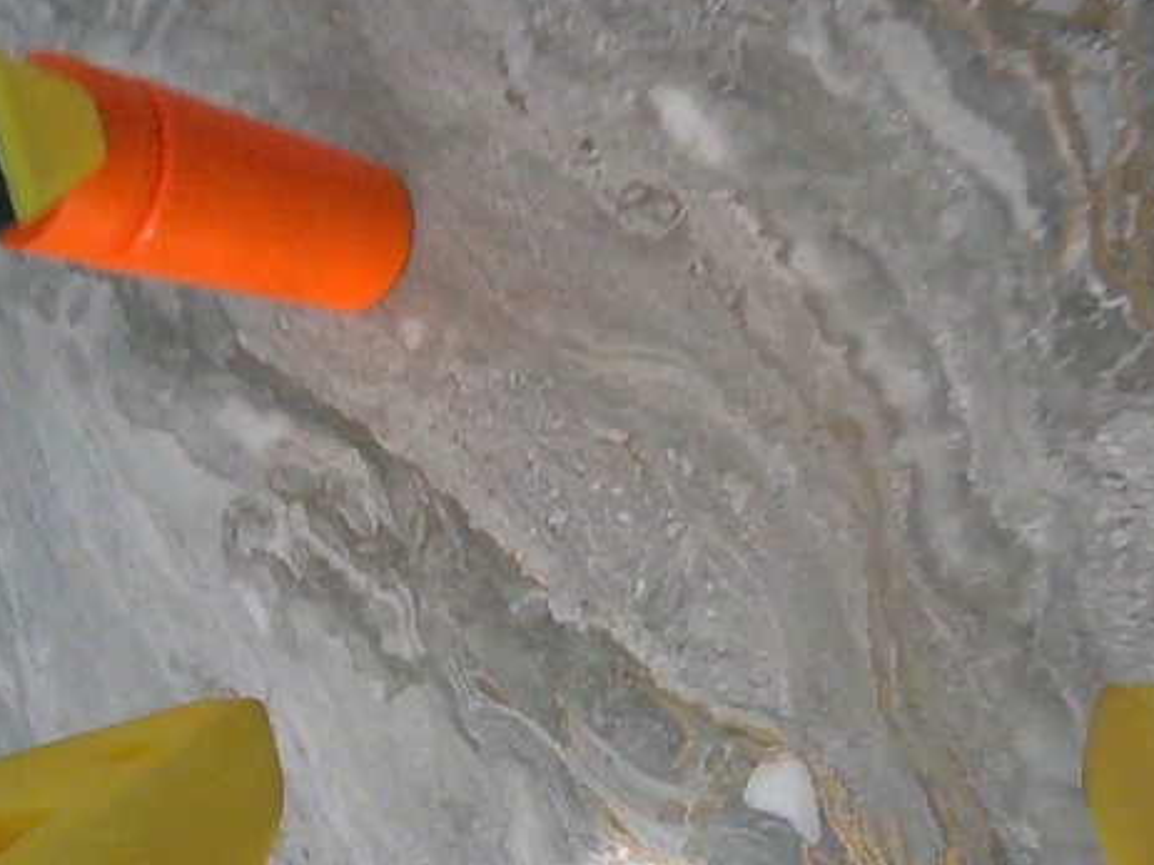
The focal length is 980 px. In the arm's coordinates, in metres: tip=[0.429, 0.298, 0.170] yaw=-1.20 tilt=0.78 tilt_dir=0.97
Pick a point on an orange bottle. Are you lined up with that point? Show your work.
Orange bottle: at (223, 200)
Where the gripper would land, going straight down: (997, 621)
Gap right in the picture: about -0.176 m
Gap up in the picture: about 0.111 m
Picture right, in the arm's axes = (cos(yaw), sin(yaw)) = (cos(-1.20), sin(-1.20)) = (0.362, -0.932)
Picture up, in the arm's axes = (-sin(yaw), cos(yaw)) = (0.932, 0.362)
Move = gap right * picture right + gap up * picture up = -0.176 * (0.362, -0.932) + 0.111 * (0.932, 0.362) = (0.040, 0.204) m
Target = tip + move = (0.429, 0.298) + (0.040, 0.204) = (0.469, 0.502) m
Distance to move = sqrt(0.040^2 + 0.204^2) = 0.208 m
Lined up (within 0.02 m)? 0.208 >= 0.02, so no
